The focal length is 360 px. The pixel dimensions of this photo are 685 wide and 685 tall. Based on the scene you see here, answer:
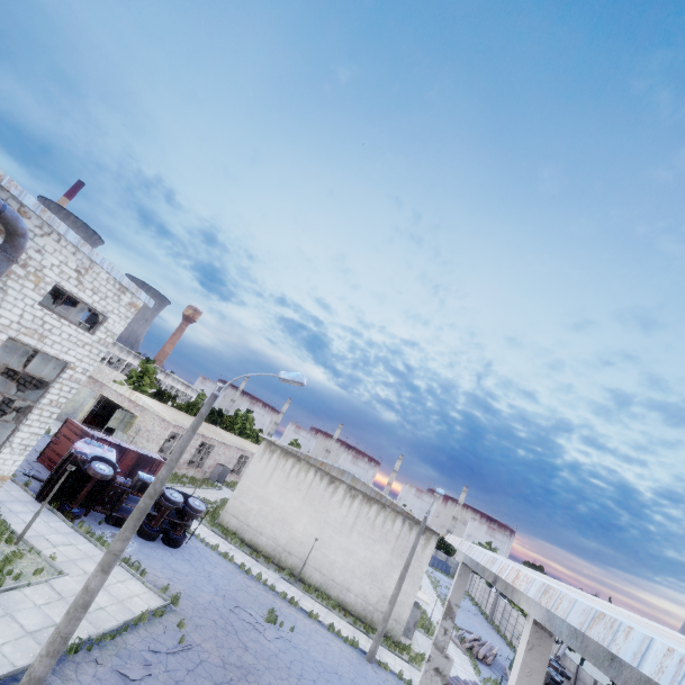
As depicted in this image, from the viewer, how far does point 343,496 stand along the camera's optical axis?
2928 centimetres

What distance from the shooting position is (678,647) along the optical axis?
3.26m

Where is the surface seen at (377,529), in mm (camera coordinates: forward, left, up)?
(28020, -2718, -14759)

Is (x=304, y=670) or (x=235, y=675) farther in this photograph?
(x=304, y=670)

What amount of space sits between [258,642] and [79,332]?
16.3 meters

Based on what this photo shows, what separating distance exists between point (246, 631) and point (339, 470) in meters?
14.3

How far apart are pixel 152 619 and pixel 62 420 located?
29136 mm

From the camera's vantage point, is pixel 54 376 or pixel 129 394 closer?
pixel 54 376

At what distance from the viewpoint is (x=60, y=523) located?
17.3m

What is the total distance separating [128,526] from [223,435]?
43.3 metres

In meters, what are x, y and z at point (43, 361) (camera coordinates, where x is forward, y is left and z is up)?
(17.07, 14.35, -0.97)

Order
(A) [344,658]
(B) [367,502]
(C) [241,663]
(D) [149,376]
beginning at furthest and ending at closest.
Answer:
(D) [149,376], (B) [367,502], (A) [344,658], (C) [241,663]

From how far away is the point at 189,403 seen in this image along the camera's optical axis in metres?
64.9

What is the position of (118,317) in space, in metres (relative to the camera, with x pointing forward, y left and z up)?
(17.14, 10.73, 1.13)

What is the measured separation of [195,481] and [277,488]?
48.0 feet

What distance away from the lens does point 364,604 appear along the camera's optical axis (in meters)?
26.1

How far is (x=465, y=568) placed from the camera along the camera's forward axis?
495 inches

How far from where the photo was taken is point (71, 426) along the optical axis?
2352 cm

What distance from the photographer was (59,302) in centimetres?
1865

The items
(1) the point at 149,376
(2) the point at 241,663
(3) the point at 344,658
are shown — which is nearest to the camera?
(2) the point at 241,663

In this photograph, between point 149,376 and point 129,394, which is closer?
point 129,394

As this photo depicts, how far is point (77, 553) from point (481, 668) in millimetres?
33326

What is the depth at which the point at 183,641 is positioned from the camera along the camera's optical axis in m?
13.5
